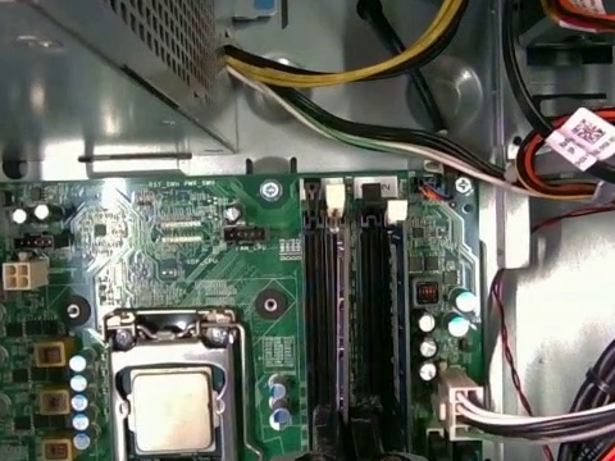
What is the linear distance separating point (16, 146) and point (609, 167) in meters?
0.174

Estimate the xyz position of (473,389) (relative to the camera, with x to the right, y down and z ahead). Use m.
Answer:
(0.057, 0.055, 0.173)

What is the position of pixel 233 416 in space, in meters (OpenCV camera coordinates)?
(-0.028, 0.070, 0.191)

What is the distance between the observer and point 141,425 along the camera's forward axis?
0.190 meters

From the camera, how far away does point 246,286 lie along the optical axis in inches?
7.64

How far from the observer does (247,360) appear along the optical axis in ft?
0.637

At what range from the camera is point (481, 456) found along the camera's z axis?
0.196 m

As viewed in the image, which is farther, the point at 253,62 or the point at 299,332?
the point at 299,332

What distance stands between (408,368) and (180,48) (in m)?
0.129

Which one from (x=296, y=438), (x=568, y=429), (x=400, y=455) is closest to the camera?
(x=400, y=455)

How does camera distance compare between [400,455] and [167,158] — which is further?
[167,158]

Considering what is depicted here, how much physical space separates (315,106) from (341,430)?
0.357 feet

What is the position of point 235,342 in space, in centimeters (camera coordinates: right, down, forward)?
(-2.7, 4.2, 19.2)

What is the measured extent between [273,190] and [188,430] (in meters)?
0.096

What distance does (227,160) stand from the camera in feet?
0.657

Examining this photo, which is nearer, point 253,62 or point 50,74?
point 50,74

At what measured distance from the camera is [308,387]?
0.192 metres

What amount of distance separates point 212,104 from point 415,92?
89 mm

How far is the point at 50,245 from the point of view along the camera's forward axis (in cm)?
18.9

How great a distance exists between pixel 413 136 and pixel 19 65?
142mm

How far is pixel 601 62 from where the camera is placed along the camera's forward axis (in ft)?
0.642

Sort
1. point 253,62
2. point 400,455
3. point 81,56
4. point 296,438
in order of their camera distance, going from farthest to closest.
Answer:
point 296,438 > point 253,62 > point 400,455 > point 81,56

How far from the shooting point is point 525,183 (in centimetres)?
17.2
